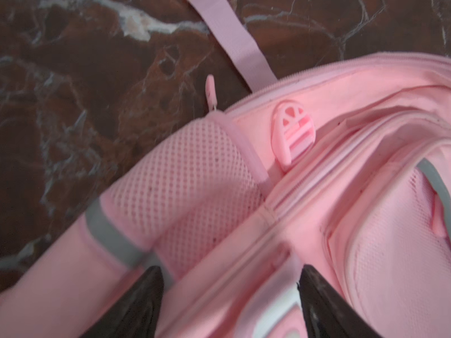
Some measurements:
**Question:** Could you tell me how far to the left or right the grey reflective strip at (424, 166) is from the fingers? Report lengths in cm. Roughly is fine. Say it as you would aloud.
**Answer:** right by thirteen centimetres

**Question:** Please tell me how far I should go up or down in the gripper frame to center on the grey reflective strip at (424, 166). Report lengths in cm. Roughly is fine. Say it as you would aloud.
**Answer:** up by three centimetres

**Question:** Please tell me the depth of the grey reflective strip at (424, 166) as seen from the camera. Report lengths in cm. Roughly is fine. Say it as you would aloud.
**Answer:** thirteen centimetres

